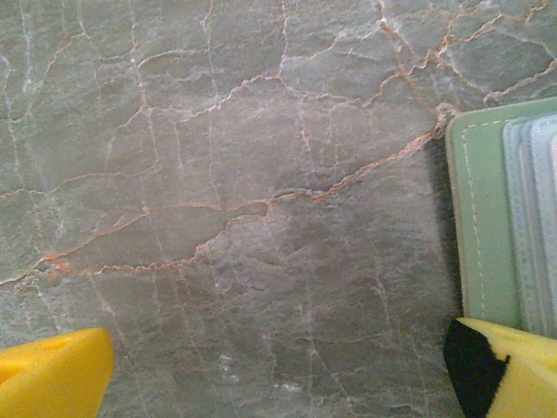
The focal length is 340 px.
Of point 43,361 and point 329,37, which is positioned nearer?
point 43,361

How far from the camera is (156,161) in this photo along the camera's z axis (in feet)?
0.337

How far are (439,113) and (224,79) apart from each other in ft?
0.199

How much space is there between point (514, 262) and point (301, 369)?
6.6 centimetres

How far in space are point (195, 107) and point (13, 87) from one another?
0.061 meters

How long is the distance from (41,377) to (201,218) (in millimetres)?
52

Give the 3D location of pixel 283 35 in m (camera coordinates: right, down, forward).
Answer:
(0.003, -0.049, 0.096)

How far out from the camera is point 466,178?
92 mm

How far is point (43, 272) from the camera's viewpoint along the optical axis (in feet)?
0.359

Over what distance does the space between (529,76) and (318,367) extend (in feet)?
0.320

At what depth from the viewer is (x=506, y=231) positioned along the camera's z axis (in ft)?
0.298

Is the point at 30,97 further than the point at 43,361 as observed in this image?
Yes

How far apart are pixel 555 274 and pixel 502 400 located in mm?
39

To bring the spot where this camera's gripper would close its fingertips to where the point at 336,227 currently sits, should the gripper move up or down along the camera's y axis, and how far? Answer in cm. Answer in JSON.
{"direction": "up", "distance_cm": 3.0}

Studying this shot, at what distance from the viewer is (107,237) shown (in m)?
0.106

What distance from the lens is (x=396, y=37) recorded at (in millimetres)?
92

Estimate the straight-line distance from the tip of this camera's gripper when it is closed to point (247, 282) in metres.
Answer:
0.018

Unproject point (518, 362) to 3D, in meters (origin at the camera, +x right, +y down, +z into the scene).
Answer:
(0.048, 0.030, 0.067)

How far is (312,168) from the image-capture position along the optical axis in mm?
97

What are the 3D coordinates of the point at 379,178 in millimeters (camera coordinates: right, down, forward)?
(29, -9, 95)

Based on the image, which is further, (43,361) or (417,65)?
(417,65)

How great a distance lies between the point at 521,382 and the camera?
6.6cm

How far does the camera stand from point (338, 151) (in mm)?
96

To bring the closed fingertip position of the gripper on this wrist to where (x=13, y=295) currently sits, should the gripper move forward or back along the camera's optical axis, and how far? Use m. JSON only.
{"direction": "forward", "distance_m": 0.018}

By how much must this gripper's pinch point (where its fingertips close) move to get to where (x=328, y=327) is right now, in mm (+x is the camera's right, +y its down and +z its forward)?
(14, -1, 5)
